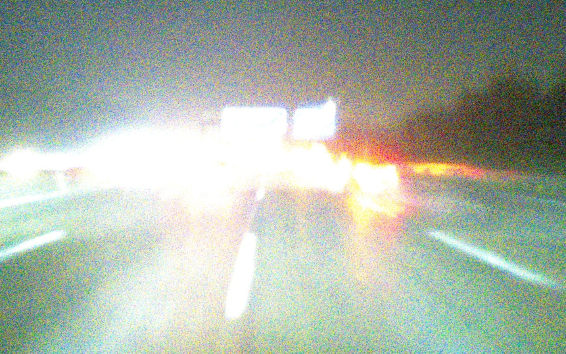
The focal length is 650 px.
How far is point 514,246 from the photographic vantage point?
11.5 metres

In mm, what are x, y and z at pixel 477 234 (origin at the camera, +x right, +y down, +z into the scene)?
(4033, 1135, 13727)

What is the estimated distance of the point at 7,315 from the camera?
6138 mm

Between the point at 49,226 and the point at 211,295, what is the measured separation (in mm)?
7463

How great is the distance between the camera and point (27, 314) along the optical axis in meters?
6.16

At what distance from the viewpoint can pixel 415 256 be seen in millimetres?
10142

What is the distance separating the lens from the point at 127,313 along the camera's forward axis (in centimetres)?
620

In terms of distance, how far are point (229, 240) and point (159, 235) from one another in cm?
134

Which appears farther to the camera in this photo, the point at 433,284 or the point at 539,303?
the point at 433,284

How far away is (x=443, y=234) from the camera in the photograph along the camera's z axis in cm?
1348

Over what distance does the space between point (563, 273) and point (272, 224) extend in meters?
6.88

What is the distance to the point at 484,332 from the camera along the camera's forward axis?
5.96 metres

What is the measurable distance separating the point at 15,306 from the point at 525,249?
330 inches

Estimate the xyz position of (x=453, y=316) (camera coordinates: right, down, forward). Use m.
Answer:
(1.67, 1.31, 6.50)

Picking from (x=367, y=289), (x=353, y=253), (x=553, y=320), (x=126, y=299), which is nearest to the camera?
(x=553, y=320)

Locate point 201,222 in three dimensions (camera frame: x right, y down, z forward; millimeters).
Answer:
(-1850, 985, 14764)

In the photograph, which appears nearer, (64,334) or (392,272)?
(64,334)

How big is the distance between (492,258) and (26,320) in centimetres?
701

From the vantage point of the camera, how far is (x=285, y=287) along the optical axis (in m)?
7.72

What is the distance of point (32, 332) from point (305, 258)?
198 inches

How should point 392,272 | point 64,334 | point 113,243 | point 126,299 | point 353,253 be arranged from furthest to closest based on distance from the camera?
1. point 113,243
2. point 353,253
3. point 392,272
4. point 126,299
5. point 64,334

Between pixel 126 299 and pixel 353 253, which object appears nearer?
pixel 126 299

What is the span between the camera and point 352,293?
23.8ft
